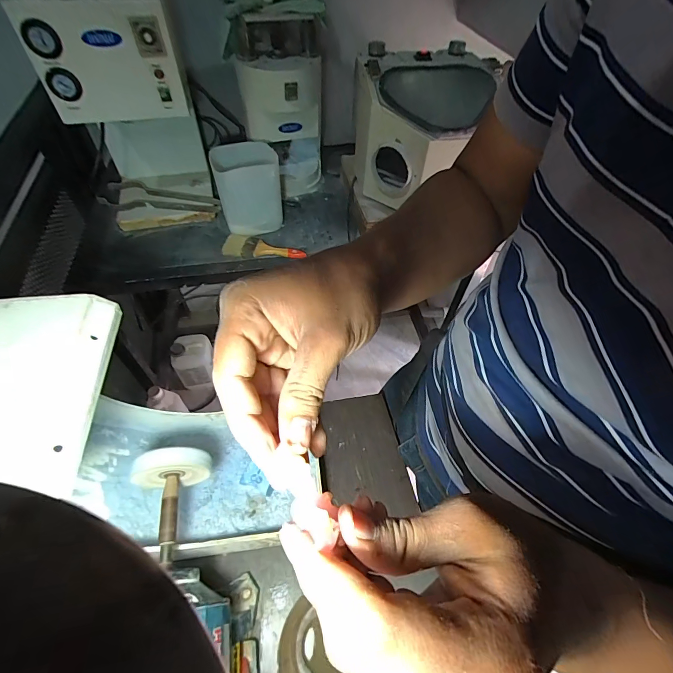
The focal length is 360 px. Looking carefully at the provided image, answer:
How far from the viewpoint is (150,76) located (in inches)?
26.66

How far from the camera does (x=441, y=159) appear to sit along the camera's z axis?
29.22 inches

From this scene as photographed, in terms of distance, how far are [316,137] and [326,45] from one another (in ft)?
0.664

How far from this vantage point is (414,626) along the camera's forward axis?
0.117 meters

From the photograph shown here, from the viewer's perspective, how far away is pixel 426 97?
74.4cm

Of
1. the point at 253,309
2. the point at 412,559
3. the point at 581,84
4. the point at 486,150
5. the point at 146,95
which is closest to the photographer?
the point at 412,559

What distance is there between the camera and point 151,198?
92.7 centimetres

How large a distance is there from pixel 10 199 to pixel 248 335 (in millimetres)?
1088

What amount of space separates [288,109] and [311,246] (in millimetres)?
329

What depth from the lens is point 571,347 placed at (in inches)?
10.15

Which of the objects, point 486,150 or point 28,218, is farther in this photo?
point 28,218

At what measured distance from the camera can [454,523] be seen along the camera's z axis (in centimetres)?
15.7

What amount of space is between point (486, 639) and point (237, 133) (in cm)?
129.2

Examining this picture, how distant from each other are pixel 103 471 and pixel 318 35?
3.286 ft

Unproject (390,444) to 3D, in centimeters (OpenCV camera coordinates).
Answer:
(9.0, 18.1, 59.7)

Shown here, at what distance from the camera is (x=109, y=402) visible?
477mm

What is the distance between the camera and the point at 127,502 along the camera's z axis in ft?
1.657

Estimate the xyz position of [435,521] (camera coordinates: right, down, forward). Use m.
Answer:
(0.044, 0.082, 0.159)

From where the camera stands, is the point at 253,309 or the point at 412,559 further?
the point at 253,309

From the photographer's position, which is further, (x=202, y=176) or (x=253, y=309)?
(x=202, y=176)

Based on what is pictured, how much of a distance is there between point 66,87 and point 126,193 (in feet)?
0.957

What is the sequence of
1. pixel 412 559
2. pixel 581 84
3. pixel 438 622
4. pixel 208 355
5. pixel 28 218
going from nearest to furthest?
pixel 438 622
pixel 412 559
pixel 581 84
pixel 28 218
pixel 208 355

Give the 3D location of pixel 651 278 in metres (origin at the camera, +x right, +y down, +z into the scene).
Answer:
(0.177, -0.032, 0.201)
